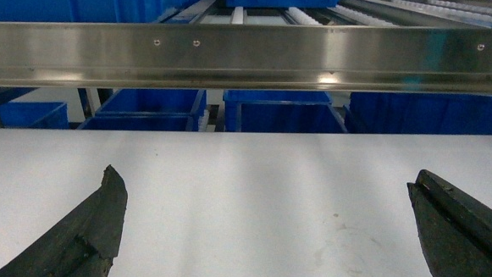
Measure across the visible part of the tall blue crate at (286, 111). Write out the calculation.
Physical size ≈ 40.2 cm
Opposite edges: (225, 110), (336, 112)
Size in pixels = sqrt((336 - 225)^2 + (112 - 110)^2) = 111 px
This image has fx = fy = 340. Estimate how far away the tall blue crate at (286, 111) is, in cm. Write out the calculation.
Distance = focal length * physical size / size in pixels = 340 * 40.2 / 111 = 123.1 cm
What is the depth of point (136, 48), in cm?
49.9
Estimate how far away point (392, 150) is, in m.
0.552
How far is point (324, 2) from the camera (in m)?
0.961
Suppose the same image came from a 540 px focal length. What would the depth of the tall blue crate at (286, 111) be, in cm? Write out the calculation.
Distance = focal length * physical size / size in pixels = 540 * 40.2 / 111 = 195.6 cm
